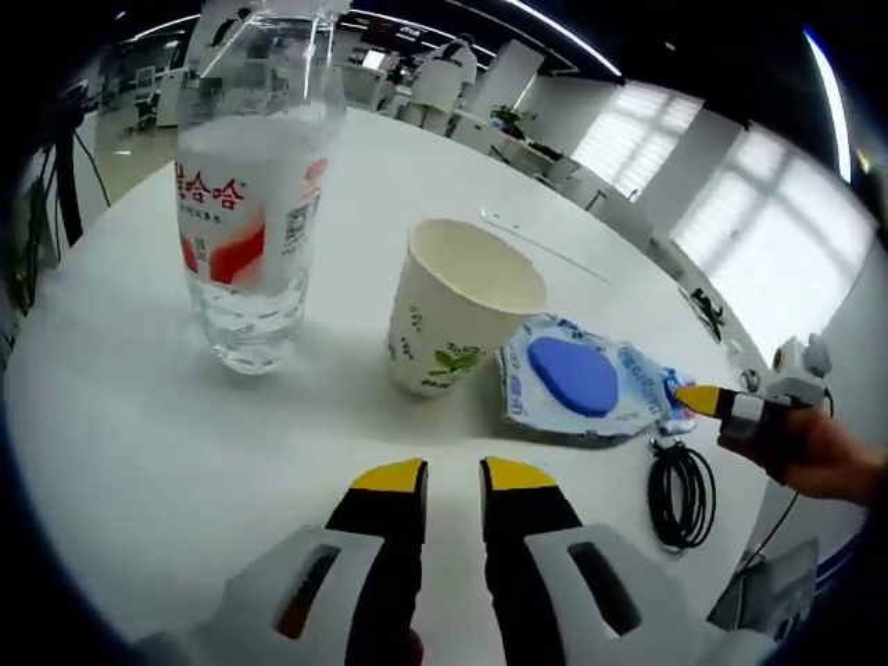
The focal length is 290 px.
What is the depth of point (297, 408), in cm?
12.9
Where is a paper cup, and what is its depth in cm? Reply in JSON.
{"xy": [461, 311], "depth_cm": 11.2}
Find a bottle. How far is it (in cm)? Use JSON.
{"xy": [242, 235], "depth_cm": 6.7}
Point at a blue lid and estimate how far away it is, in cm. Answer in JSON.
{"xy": [577, 375], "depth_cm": 22.9}
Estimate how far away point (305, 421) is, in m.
0.127
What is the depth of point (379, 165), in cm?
38.9
